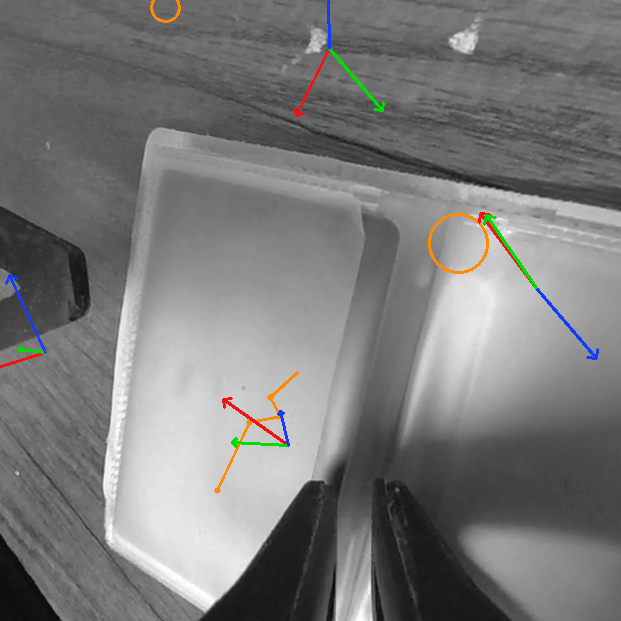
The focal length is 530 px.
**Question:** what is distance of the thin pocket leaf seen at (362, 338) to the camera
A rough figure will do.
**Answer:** 4 inches

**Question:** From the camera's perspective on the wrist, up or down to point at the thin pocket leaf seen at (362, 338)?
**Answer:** up

